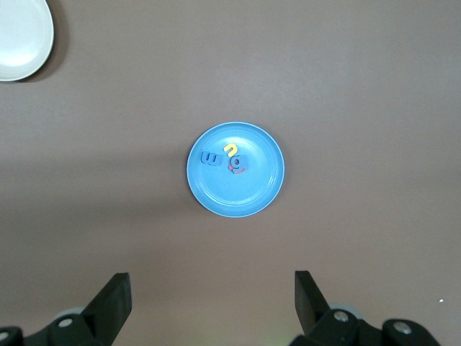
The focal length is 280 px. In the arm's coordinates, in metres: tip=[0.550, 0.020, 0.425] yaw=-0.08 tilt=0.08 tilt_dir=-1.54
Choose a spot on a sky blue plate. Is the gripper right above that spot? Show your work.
Sky blue plate: at (248, 198)
Where the gripper would land: (223, 164)
Gap right in the image ~ 0.053 m
Gap up in the image ~ -0.075 m
Image right, in the arm's axes = (cos(yaw), sin(yaw)) = (cos(-0.08), sin(-0.08)) = (0.997, -0.080)
Image up, in the arm's axes = (-sin(yaw), cos(yaw)) = (0.080, 0.997)
Move = gap right * image right + gap up * image up = 0.053 * (0.997, -0.080) + (-0.075) * (0.080, 0.997) = (0.047, -0.079) m
Target = tip + move = (0.550, 0.020) + (0.047, -0.079) = (0.597, -0.059) m
Distance to move = sqrt(0.047**2 + (-0.079)**2) = 0.092 m
Lined up (within 0.02 m)? 0.092 >= 0.02, so no
